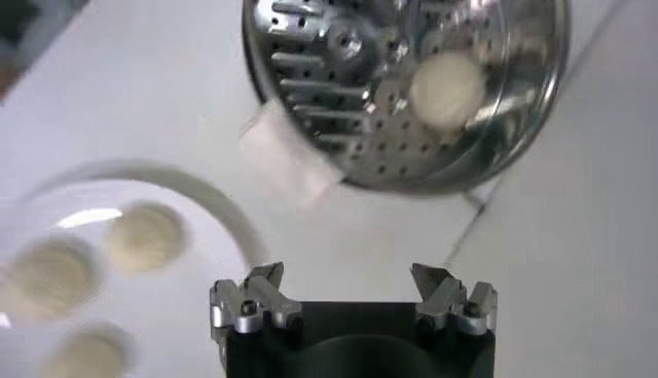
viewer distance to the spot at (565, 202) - 57.1 cm
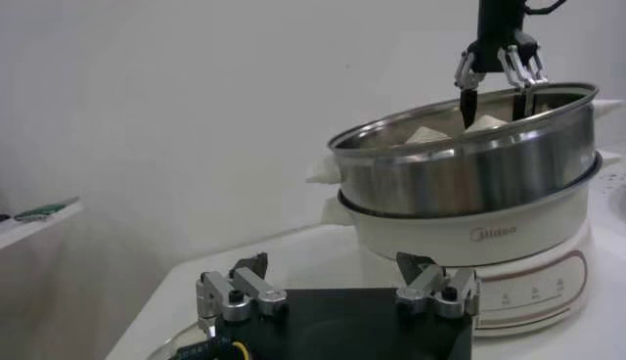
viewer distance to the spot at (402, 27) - 65.2 cm
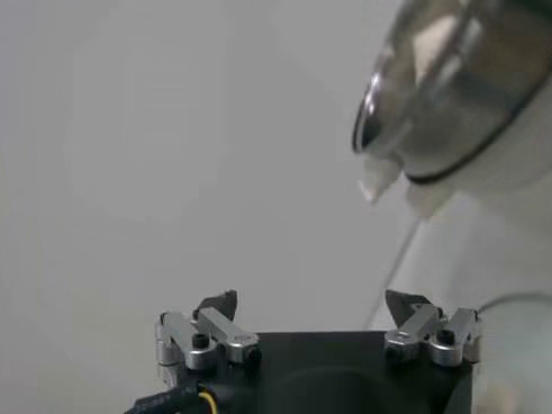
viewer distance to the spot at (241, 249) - 70.6 cm
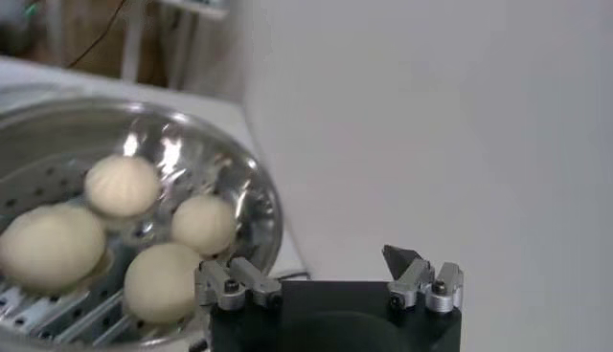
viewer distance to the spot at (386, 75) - 47.0 cm
